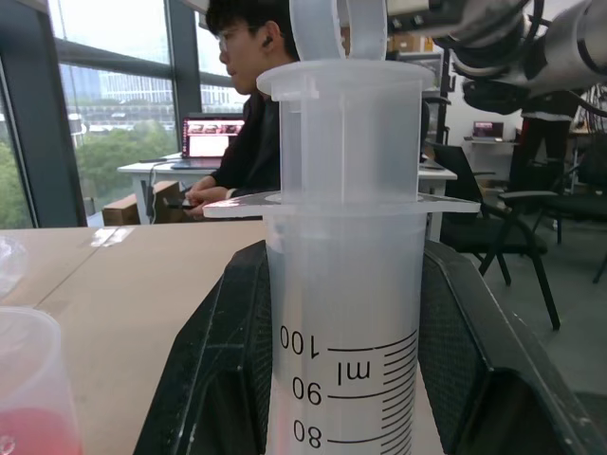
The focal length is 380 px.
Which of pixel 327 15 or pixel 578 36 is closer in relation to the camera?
pixel 327 15

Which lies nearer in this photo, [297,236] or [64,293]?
[297,236]

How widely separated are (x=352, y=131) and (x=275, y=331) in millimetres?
48

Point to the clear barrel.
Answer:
[347,312]

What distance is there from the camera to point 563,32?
0.306 m

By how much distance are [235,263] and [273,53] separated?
0.922 meters

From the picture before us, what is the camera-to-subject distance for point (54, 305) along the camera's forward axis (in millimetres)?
364

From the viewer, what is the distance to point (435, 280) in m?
0.079

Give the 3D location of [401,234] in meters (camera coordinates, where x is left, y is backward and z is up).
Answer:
(-0.021, -0.078, -0.001)

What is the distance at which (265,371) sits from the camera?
0.075 metres

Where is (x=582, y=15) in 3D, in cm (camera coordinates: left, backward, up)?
(-22.0, -29.0, 16.7)

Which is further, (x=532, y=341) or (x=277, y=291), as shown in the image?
(x=277, y=291)

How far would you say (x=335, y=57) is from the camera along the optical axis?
0.264 ft

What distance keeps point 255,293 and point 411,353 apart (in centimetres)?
3.8

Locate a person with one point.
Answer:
(249,114)

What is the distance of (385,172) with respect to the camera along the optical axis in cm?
7.8

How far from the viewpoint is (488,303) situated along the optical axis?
0.219ft

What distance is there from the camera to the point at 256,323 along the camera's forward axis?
0.070 meters

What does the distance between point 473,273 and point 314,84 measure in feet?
0.166
